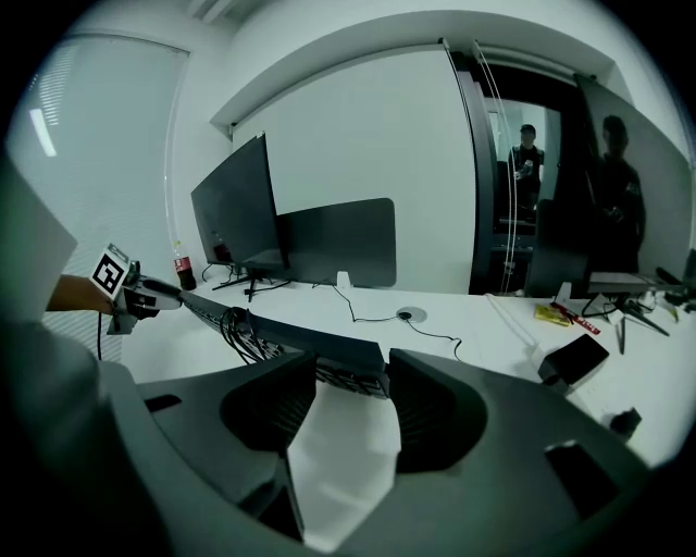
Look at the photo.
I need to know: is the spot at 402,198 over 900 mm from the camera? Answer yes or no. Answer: No.
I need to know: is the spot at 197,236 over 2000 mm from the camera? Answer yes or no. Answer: No.
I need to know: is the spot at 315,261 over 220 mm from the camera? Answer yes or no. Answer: Yes.
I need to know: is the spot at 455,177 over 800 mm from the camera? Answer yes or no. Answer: No.
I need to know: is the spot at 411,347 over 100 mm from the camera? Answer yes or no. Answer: Yes.
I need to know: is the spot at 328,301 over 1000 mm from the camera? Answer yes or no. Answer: No.
